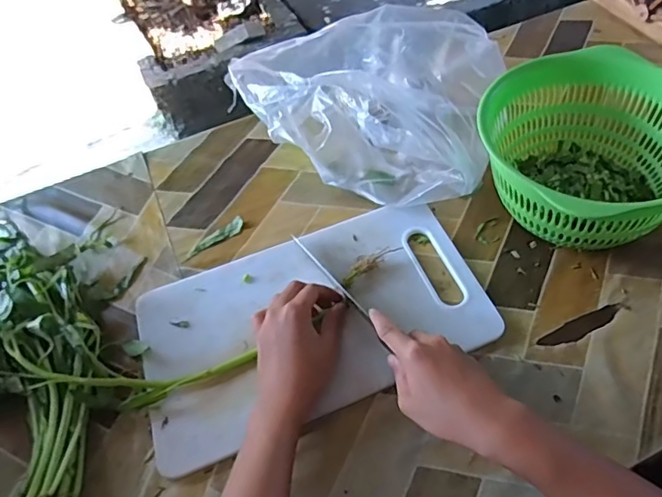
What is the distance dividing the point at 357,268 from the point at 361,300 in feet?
0.112

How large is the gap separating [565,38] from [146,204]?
25.13 inches

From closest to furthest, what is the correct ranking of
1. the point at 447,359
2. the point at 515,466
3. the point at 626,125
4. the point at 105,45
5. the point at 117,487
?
the point at 515,466 → the point at 447,359 → the point at 117,487 → the point at 626,125 → the point at 105,45

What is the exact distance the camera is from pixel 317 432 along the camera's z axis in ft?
1.534

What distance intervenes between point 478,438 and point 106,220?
506mm

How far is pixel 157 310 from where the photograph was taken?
563mm

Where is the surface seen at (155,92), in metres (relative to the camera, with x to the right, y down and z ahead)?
(-0.689, -0.621, 2.180)

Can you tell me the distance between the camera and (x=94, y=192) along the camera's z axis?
0.699m

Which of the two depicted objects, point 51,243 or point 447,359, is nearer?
point 447,359

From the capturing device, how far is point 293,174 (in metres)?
0.662

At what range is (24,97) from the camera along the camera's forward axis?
239.9cm

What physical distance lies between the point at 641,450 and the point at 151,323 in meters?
0.465

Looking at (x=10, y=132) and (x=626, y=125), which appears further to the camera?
(x=10, y=132)

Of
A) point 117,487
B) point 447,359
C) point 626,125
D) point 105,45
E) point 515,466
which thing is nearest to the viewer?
point 515,466

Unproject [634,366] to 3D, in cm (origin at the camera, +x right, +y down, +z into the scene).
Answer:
(27.3, 10.7, 45.1)

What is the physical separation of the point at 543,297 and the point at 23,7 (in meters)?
2.424

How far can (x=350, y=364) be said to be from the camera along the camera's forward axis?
494 millimetres

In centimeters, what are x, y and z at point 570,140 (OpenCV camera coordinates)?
(28.1, -12.6, 59.3)

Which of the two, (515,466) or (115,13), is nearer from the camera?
(515,466)

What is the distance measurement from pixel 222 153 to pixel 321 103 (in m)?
0.190

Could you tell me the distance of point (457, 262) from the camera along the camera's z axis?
54.1 centimetres

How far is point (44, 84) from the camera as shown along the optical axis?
2.372 m

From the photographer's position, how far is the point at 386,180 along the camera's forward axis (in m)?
0.621
